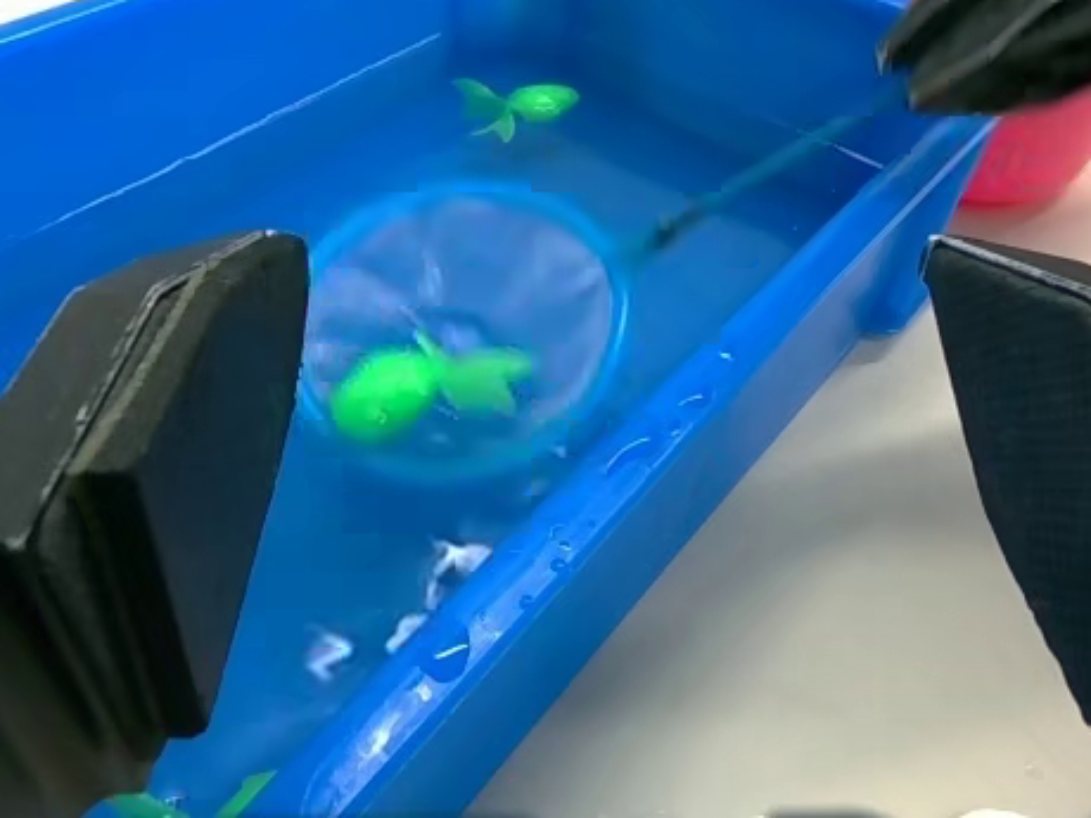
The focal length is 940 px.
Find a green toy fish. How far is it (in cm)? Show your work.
Pixel: (392, 387)
Endpoints: (327, 403), (529, 359)
Size in the image = √((529 − 327)² + (403 − 359)²) = 207 px
Real size ≈ 4.6 cm
Depth = focal length × real size / size in the image = 940 × 4.6 / 207 = 20.9 cm
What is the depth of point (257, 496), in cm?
8.2
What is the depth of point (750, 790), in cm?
16.8
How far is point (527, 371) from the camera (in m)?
0.216
